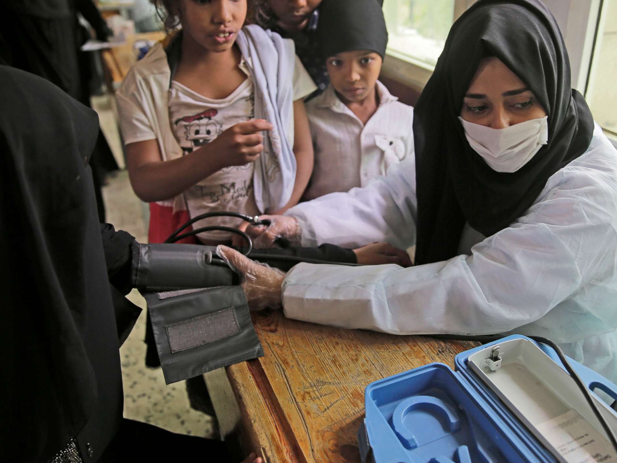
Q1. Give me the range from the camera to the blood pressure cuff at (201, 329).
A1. about 105.4 cm

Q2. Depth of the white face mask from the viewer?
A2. about 105.1 cm

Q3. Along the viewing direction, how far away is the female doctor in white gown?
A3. about 114.2 cm

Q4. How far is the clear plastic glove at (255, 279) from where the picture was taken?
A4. about 115.2 cm

